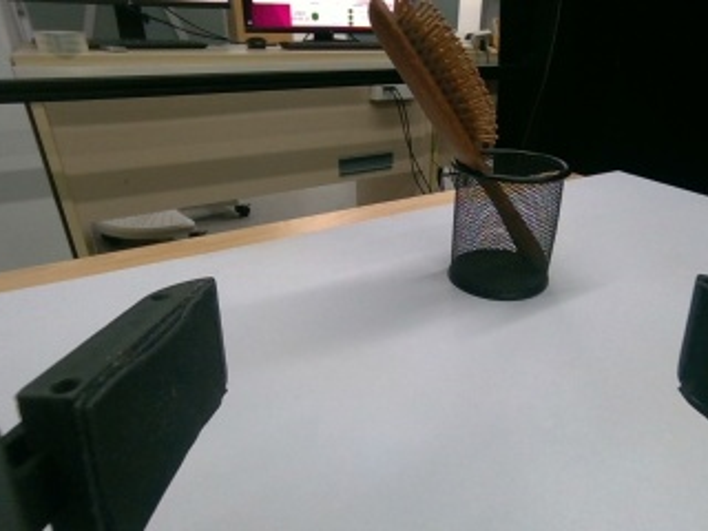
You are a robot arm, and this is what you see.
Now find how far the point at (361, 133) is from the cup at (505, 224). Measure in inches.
53.4 in
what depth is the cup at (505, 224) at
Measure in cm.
33.8 cm
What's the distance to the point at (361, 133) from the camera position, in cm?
162.6 cm
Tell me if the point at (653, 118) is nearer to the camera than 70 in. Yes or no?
Yes
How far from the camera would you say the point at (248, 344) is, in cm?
32.4 cm
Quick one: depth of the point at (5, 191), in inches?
48.7 in
